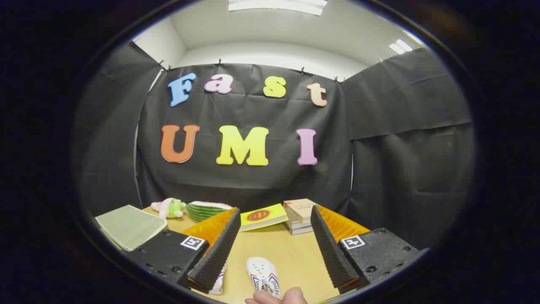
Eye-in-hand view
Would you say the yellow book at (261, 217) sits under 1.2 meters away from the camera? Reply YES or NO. YES.
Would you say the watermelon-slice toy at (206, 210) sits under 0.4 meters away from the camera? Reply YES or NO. NO.
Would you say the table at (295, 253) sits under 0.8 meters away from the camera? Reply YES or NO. YES.
